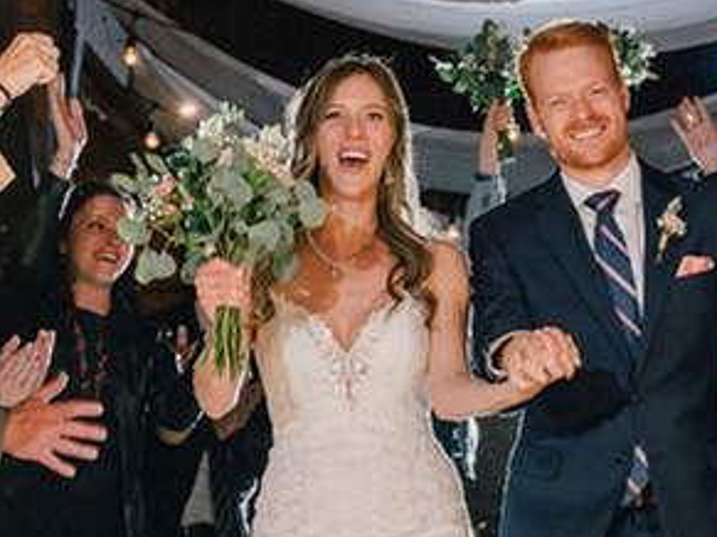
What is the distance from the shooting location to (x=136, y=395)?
4.50 metres

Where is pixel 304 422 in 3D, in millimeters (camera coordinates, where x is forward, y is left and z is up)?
(3471, 97, -280)

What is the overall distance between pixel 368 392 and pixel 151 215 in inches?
20.1

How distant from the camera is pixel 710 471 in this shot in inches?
137

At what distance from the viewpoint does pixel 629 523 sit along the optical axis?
3.48m

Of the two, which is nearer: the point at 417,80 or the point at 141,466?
the point at 141,466

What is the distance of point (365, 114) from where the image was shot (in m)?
3.64

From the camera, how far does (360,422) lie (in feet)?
11.3

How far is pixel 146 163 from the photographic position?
373 centimetres

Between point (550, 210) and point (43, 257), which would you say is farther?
point (43, 257)

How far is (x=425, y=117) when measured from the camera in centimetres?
1210

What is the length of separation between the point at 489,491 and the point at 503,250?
3546mm

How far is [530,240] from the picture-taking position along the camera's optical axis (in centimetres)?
367

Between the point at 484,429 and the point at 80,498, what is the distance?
314 centimetres

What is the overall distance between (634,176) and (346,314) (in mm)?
651

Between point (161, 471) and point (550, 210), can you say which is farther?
point (161, 471)

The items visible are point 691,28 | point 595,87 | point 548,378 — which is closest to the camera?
point 548,378

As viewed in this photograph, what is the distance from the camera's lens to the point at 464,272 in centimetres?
369

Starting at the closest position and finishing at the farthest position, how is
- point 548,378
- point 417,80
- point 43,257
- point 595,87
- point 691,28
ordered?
point 548,378 → point 595,87 → point 43,257 → point 691,28 → point 417,80

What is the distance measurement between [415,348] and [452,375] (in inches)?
3.9

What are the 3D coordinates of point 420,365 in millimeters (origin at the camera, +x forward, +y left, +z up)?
(3509, -114, -179)

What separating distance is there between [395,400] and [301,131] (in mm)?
570

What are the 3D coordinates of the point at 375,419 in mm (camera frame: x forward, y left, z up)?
(3444, -32, -274)
